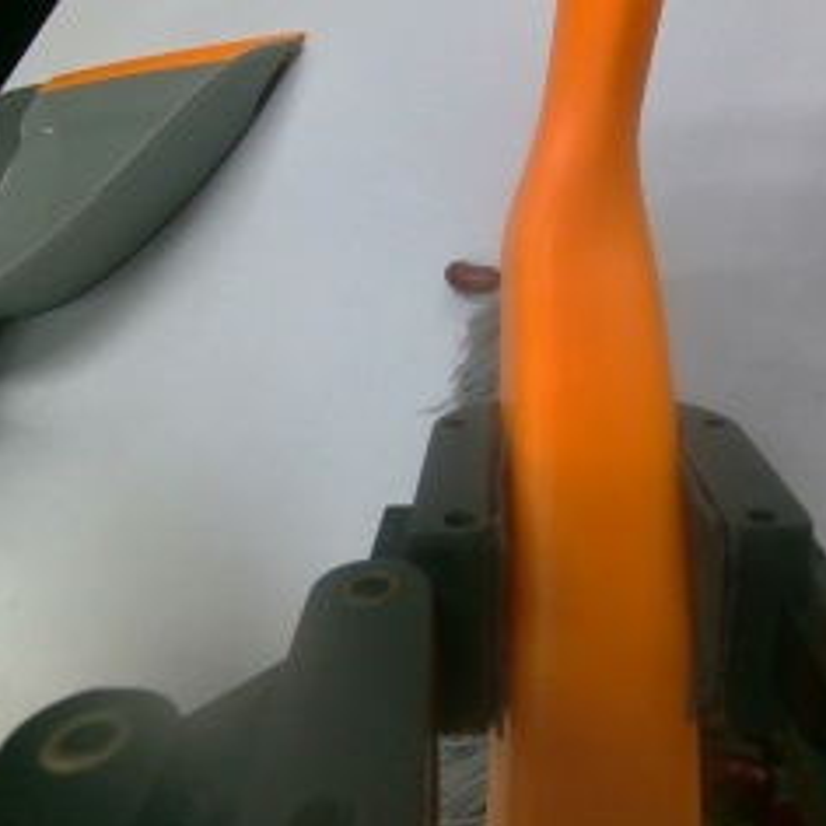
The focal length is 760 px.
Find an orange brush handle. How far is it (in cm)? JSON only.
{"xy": [600, 743], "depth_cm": 7.4}
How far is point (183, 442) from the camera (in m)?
0.216
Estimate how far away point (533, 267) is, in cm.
9.0
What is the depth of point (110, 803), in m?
0.050
